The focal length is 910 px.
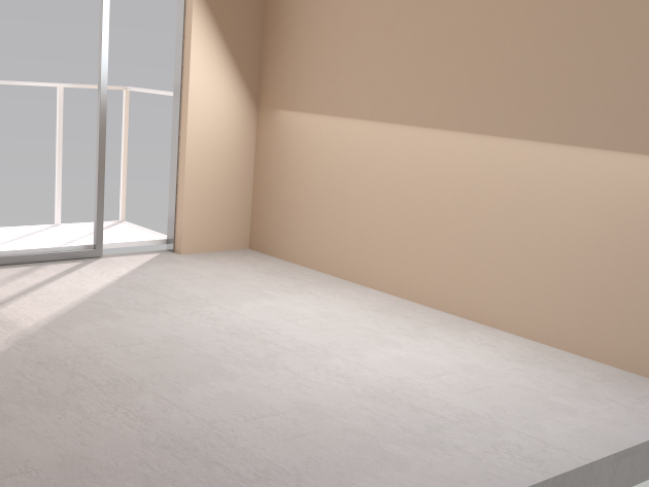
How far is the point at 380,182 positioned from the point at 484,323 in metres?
1.11

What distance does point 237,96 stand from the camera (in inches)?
248

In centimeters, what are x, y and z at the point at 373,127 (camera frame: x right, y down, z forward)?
(30, -71, 557)

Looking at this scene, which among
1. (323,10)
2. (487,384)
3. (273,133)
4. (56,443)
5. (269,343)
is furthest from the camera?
(273,133)

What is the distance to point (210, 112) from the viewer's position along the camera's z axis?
6.17 meters

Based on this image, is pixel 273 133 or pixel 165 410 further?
pixel 273 133

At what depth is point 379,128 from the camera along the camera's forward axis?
18.2ft

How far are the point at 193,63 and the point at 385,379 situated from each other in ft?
9.56

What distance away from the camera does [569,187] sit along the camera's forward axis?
15.0ft

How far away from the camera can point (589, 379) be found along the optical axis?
13.9 ft

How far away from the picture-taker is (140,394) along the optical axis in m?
3.57

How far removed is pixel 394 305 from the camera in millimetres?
5309

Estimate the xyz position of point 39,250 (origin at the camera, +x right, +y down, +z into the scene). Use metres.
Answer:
(-1.80, 0.05, 5.73)

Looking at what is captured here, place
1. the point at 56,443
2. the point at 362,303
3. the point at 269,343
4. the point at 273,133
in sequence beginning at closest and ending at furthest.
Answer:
the point at 56,443 < the point at 269,343 < the point at 362,303 < the point at 273,133

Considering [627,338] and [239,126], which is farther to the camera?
[239,126]

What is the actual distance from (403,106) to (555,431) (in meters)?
2.42

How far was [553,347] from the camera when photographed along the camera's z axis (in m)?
4.71

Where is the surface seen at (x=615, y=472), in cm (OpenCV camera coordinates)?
(108, 85, 342)

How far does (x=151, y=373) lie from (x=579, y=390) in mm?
1868

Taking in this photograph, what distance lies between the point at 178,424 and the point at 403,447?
2.68 ft

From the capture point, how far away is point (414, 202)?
536cm

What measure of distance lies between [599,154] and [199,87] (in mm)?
2768

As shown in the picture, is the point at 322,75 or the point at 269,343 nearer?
the point at 269,343
